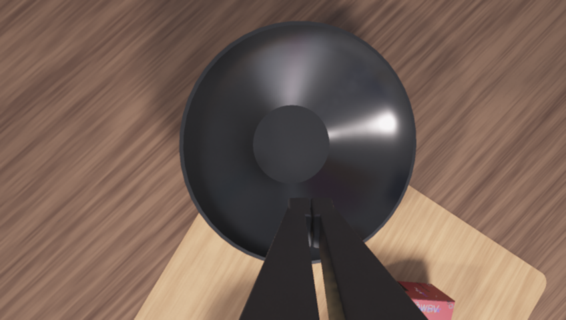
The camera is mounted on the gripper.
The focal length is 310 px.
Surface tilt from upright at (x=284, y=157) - 90°
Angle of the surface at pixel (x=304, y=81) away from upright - 52°
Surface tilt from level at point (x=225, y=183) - 41°
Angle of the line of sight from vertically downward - 13°
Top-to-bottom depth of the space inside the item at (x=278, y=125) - 4.1 centimetres
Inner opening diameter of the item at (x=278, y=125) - 15.1 centimetres
